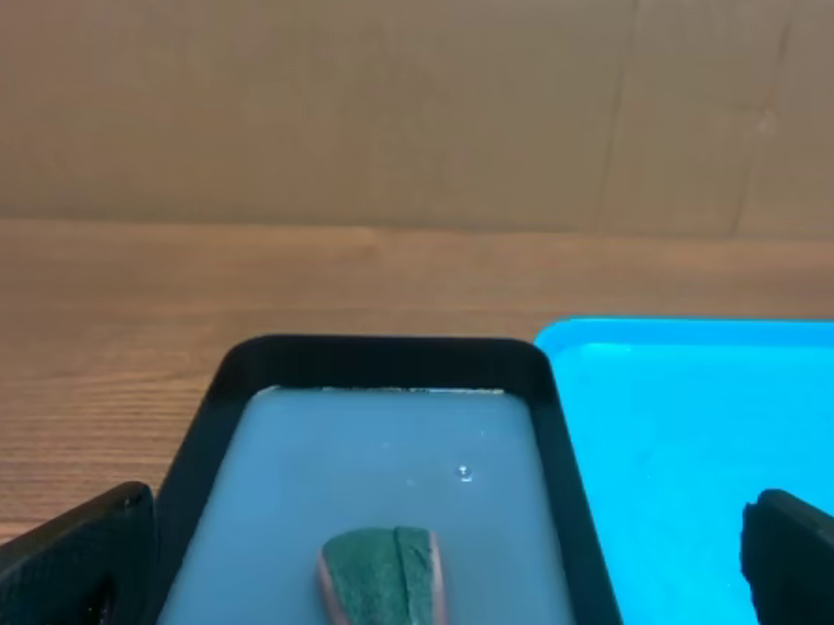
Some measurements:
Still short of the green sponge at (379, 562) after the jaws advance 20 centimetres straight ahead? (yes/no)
no
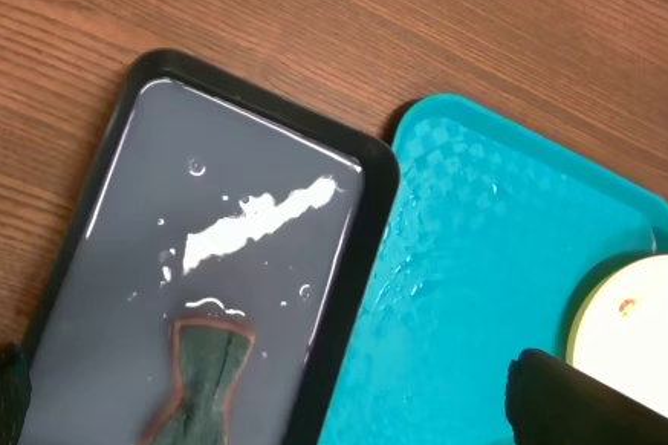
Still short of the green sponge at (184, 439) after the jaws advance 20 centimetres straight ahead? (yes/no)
no
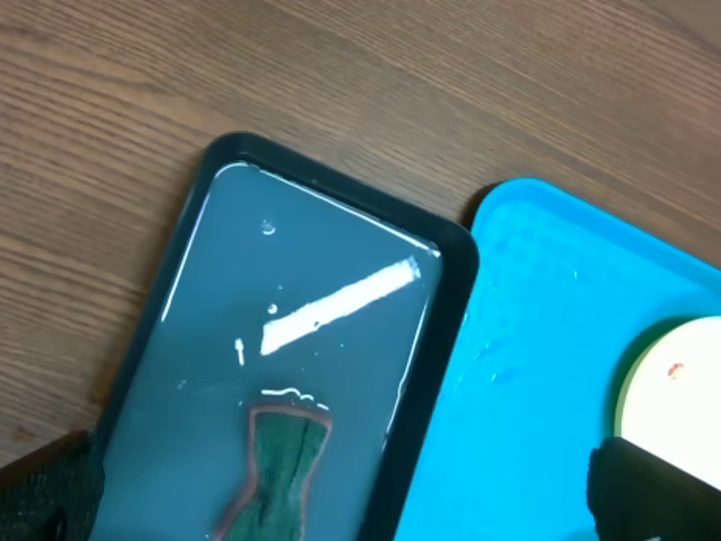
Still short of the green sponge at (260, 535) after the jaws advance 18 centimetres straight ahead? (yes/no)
no
